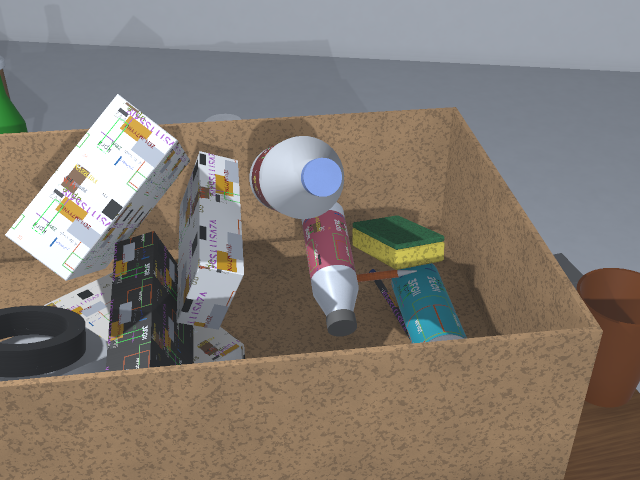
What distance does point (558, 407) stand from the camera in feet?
2.061

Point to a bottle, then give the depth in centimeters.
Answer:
[298,177], 63.5 centimeters

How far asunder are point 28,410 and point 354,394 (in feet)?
0.771

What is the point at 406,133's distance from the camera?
918 millimetres

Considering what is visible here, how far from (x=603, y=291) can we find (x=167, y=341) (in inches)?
16.41

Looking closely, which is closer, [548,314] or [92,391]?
[92,391]

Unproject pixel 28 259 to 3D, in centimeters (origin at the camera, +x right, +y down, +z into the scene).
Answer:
(-35.2, 2.4, 94.6)

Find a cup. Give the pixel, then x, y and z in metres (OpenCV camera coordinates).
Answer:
(617, 338), at (0.263, 0.087, 0.692)

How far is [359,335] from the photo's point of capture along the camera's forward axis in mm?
834

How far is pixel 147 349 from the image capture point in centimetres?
66.3

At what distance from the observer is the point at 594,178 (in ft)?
9.023

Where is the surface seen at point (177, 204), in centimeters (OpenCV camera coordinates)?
(-16.9, -4.2, 93.1)

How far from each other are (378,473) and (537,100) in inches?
113.96

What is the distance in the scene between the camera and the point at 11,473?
58.8 centimetres

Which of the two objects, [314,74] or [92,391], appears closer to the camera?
[92,391]

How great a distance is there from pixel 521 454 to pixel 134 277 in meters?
0.375

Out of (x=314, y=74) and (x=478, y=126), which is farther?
(x=314, y=74)

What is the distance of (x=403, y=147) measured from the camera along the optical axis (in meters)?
0.928

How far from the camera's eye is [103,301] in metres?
0.841
